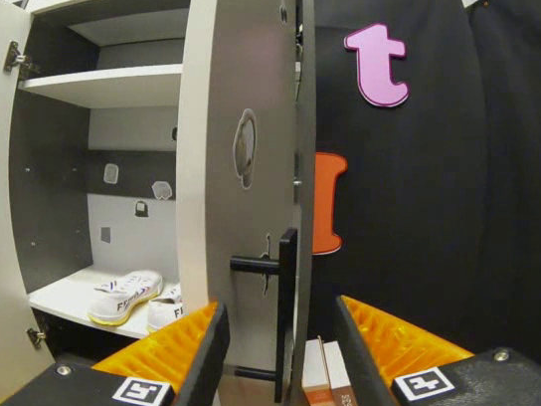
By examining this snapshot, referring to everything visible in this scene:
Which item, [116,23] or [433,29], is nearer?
[116,23]

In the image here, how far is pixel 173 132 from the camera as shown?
2.262 feet

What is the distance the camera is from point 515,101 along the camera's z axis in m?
0.67

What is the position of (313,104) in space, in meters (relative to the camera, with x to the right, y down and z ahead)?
(0.052, -0.130, 0.356)

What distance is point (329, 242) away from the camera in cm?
85.9

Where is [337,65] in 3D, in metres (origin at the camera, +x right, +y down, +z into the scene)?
(0.191, -0.430, 0.796)

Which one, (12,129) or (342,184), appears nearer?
(12,129)

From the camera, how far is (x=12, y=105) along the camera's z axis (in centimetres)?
38.8

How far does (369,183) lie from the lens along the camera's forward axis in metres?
0.83

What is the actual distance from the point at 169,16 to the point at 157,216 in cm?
49.8

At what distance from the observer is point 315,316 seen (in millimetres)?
887

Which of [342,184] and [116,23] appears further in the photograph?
[342,184]

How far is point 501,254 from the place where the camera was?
2.462ft

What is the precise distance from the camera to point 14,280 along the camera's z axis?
1.378 feet

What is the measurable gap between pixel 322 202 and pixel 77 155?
640mm

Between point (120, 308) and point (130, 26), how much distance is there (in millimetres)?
613

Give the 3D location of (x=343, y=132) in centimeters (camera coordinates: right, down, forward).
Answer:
(19.8, -21.0, 82.2)

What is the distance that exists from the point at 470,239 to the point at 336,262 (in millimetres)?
421

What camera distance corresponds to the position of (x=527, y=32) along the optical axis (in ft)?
1.83

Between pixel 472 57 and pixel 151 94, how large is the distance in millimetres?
947

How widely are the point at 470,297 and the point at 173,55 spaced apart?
116.6cm
